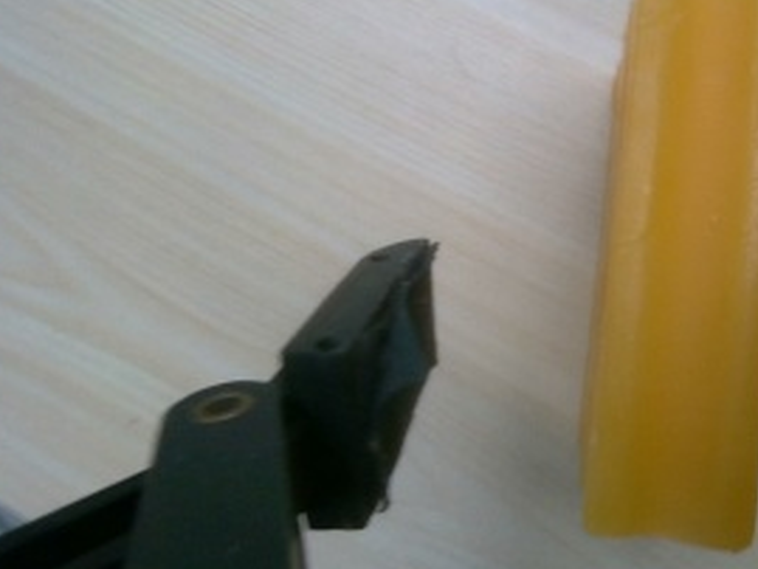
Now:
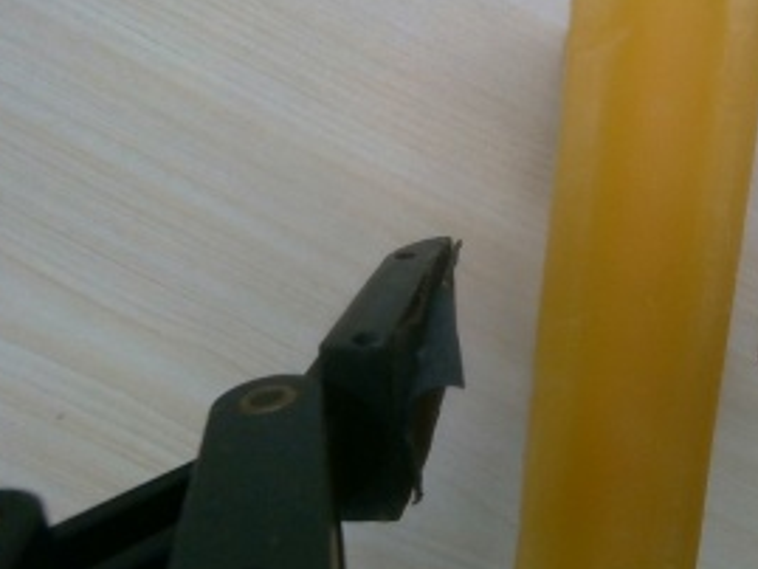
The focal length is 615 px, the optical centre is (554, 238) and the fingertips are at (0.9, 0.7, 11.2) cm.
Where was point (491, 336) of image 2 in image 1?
[544, 345]
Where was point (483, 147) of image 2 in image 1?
[543, 174]
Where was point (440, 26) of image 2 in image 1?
[507, 74]
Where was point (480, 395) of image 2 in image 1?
[535, 405]
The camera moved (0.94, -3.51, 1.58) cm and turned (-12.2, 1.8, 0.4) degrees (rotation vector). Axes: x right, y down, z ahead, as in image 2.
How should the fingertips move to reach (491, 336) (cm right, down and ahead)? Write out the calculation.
Same point in image 1: (544, 345)
Lens distortion: small
Corrected for the turn = (544, 345) rotated by (12.2, -1.8, -0.4) degrees = (525, 213)
Shift in y = 213 - 336 = -123 px
Pixels from centre = 213 - 238 = -25 px
Depth = (focal length * move down - pixels from centre * move ahead) / shift = (615 * (-3.51) - (-25) * 1.58) / (-123) = (-2158.65 - (-39.5)) / (-123) = -2119.15 / (-123) = 17.2 cm
Right of the camera = (x - centre x) * depth / focal length = (491 - 554) * 17.2 / 615 = -1.8 cm
Down from the camera = (y - centre y) * depth / focal length = (336 - 238) * 17.2 / 615 = 2.7 cm
Offset = (right, down, depth) - fingertips = (-1.8, 2.7, 17.2) - (0.9, 0.7, 11.2) = (-2.7, 2.0, 6.0) cm
Would the fingertips close on that exact spot? no
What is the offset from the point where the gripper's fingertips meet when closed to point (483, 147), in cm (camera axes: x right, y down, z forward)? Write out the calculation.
Same point in image 1: (543, 174)
Lens distortion: small
Corrected for the turn = (543, 174) rotated by (12.2, -1.8, -0.4) degrees = (522, 36)
Shift in y = 36 - 147 = -111 px
Pixels from centre = 36 - 238 = -202 px
Depth = (focal length * move down - pixels from centre * move ahead) / shift = (615 * (-3.51) - (-202) * 1.58) / (-111) = (-2158.65 - (-319.16)) / (-111) = -1839.49 / (-111) = 16.6 cm
Right of the camera = (x - centre x) * depth / focal length = (483 - 554) * 16.6 / 615 = -1.9 cm
Down from the camera = (y - centre y) * depth / focal length = (147 - 238) * 16.6 / 615 = -2.5 cm
Offset = (right, down, depth) - fingertips = (-1.9, -2.5, 16.6) - (0.9, 0.7, 11.2) = (-2.8, -3.2, 5.4) cm
Would the fingertips close on that exact spot? no
